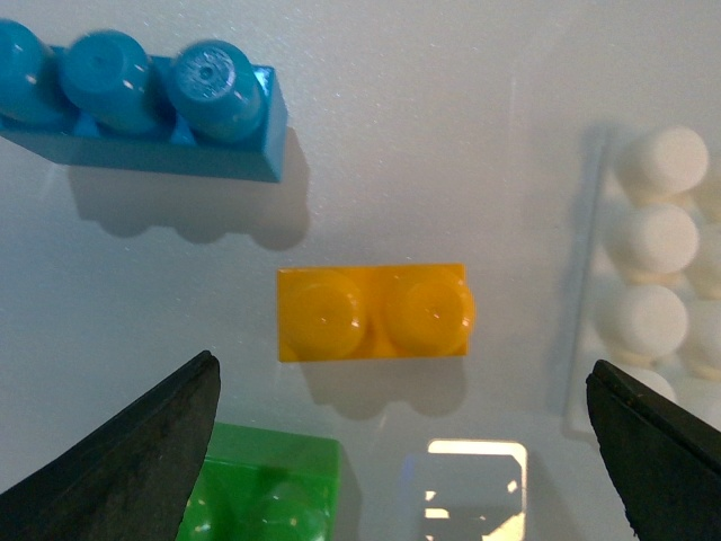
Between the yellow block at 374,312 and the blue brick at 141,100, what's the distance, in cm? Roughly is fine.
It's about 10 centimetres.

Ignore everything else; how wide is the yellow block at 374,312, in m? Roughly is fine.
0.03 metres wide.

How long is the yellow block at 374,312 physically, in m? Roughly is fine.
I make the yellow block at 374,312 about 0.06 metres.

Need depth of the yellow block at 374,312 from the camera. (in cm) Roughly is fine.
Around 14 centimetres.

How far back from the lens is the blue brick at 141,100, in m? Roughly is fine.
That's 0.14 metres.

